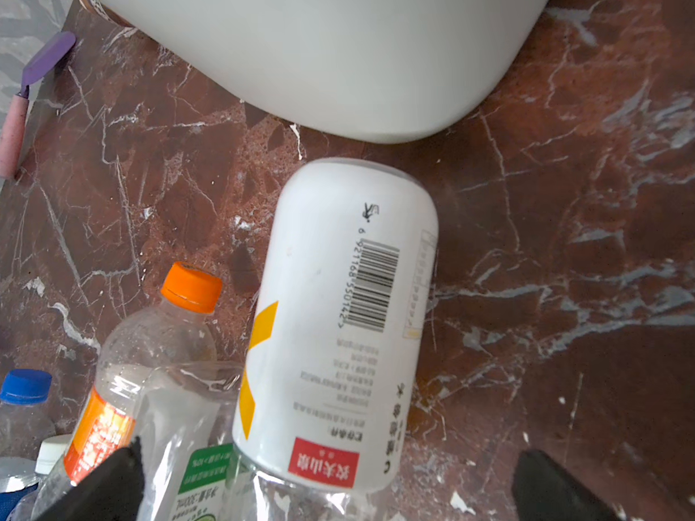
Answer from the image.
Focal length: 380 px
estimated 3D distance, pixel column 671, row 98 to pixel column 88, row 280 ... 40.7 cm
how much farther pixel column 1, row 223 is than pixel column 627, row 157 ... 32.0 cm
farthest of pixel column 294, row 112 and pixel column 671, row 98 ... pixel column 294, row 112
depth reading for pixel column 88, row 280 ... 33.3 cm
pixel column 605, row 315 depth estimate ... 14.8 cm
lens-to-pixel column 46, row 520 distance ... 6.7 cm
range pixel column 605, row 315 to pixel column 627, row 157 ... 5.7 cm
